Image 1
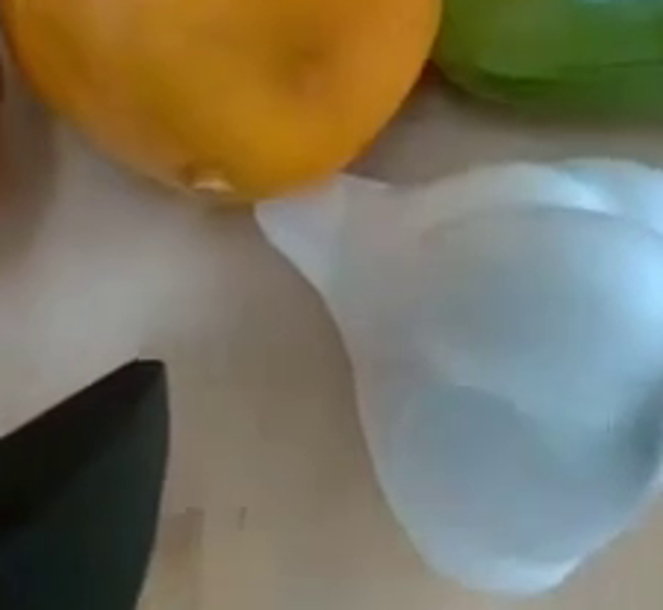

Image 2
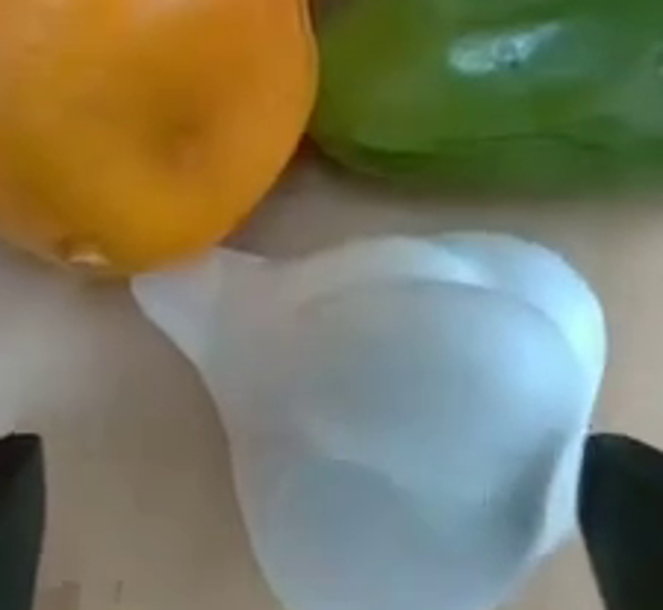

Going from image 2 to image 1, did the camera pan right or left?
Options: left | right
left
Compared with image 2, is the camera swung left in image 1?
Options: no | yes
yes
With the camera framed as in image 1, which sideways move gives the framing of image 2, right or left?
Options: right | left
right
